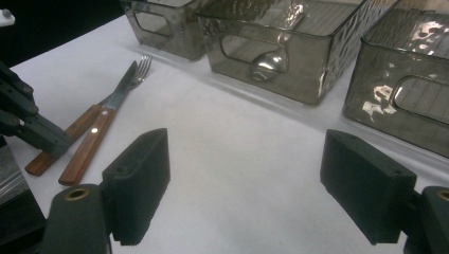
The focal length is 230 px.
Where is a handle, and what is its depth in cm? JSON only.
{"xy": [72, 175], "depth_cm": 21.4}
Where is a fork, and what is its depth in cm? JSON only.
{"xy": [41, 163], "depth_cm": 23.3}
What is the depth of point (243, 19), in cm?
32.3
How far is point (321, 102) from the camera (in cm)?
23.9
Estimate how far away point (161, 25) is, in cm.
32.6
